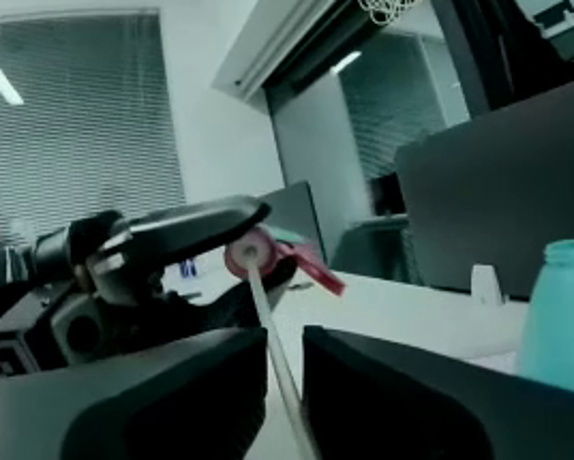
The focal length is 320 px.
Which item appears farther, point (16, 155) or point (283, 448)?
point (16, 155)

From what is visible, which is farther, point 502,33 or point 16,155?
point 16,155

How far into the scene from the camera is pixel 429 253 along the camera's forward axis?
0.497 metres

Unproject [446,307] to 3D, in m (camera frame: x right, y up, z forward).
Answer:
(0.227, -0.115, 0.445)

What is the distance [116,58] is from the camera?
1536mm

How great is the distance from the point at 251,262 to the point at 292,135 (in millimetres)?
1803

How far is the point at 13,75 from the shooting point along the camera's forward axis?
131.2cm

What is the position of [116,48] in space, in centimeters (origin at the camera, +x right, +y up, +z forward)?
(-98.6, 101.1, 153.0)

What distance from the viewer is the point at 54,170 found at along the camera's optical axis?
144.9 centimetres

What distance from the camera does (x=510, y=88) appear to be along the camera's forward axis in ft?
2.207

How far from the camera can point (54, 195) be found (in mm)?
1456

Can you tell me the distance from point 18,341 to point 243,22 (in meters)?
1.427

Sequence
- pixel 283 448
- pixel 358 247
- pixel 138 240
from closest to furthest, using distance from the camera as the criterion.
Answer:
pixel 138 240
pixel 283 448
pixel 358 247

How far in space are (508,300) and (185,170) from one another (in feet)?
5.326

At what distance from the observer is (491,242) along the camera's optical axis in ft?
1.272

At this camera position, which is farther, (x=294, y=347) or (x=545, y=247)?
(x=294, y=347)

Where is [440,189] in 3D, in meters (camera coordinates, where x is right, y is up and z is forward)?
(0.220, 0.053, 0.441)

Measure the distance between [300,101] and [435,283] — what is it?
156.7 cm

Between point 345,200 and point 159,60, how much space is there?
1351mm

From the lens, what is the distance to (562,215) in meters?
0.292

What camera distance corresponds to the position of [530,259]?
0.342 metres

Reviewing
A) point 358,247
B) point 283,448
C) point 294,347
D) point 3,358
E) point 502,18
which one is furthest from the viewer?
point 358,247

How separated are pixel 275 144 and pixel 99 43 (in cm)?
121.1
